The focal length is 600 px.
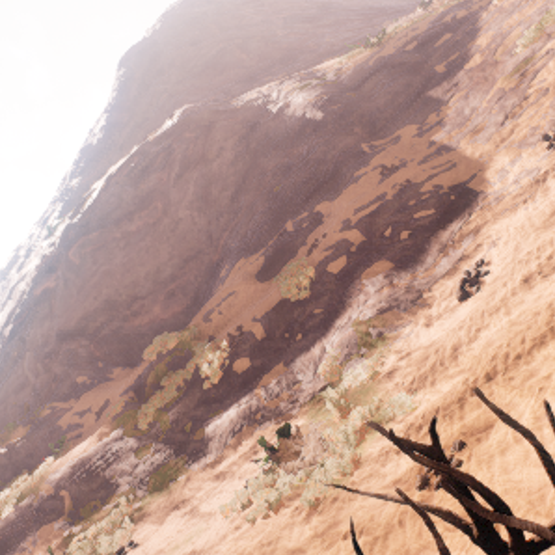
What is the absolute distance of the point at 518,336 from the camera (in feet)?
25.9

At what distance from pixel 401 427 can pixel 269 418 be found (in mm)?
4105

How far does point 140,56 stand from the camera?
129ft

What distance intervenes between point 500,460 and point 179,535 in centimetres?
621

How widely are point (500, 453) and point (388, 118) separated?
1293 cm

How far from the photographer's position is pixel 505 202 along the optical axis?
36.1 feet

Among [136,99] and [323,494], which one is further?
[136,99]

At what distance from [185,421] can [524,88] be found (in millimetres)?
10454

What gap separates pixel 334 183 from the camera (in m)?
16.8

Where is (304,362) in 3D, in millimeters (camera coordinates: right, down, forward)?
(489, 1625, 12105)

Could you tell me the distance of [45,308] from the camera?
76.2 feet

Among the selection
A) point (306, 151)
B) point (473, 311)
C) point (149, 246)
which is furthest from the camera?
point (149, 246)

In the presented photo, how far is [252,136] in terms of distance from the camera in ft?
71.1

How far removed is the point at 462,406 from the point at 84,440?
1171 cm

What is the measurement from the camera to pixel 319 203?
657 inches

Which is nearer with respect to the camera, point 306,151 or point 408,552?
point 408,552

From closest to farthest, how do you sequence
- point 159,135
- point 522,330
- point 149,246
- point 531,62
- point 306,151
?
point 522,330, point 531,62, point 306,151, point 149,246, point 159,135

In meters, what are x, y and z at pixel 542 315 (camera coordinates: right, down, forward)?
(3.30, 0.44, 7.83)

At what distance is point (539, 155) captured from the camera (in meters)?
11.1

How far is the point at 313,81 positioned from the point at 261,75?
407 inches

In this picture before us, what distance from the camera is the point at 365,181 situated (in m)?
15.4

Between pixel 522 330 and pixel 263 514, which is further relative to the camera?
pixel 263 514

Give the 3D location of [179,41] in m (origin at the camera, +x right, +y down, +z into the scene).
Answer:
(-6.55, -15.72, 37.91)
